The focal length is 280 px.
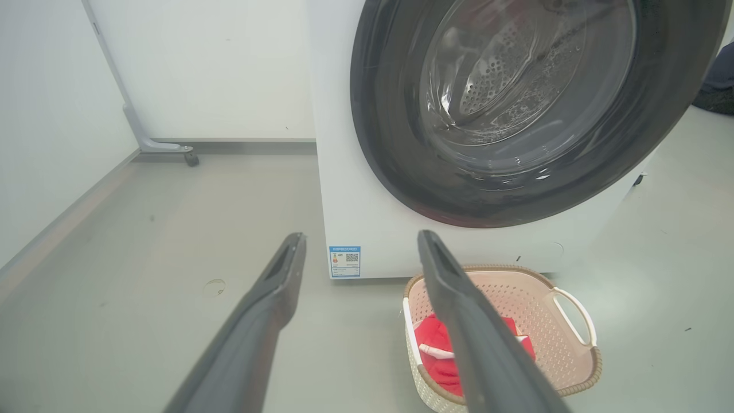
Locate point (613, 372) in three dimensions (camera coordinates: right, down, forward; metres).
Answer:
(0.510, 0.313, 0.554)

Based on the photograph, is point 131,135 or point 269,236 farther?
point 131,135

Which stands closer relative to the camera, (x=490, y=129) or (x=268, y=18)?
(x=490, y=129)

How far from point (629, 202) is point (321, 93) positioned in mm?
1185

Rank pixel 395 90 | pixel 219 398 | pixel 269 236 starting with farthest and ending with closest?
pixel 269 236 → pixel 395 90 → pixel 219 398

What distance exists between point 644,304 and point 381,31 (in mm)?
886

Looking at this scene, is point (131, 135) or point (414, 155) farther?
point (131, 135)

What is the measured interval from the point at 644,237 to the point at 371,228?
927 mm

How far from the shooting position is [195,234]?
2.751 ft

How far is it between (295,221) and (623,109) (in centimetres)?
79.4

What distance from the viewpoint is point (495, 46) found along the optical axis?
0.383m

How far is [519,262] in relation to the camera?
2.211ft

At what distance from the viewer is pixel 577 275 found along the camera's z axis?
0.747m

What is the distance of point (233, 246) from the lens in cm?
80.5

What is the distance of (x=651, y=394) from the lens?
20.41 inches

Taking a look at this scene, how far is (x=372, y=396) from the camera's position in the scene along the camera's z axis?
0.521 metres

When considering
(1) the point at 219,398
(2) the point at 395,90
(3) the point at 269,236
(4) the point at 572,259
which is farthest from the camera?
(3) the point at 269,236

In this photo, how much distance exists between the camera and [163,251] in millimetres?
785

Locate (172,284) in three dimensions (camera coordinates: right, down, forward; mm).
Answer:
(-490, 160, 701)

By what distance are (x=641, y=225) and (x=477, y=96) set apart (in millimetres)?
919

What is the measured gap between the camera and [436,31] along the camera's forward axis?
350mm

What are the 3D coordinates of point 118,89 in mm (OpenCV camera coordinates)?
(-899, -480, 977)

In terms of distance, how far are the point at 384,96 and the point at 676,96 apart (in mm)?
383
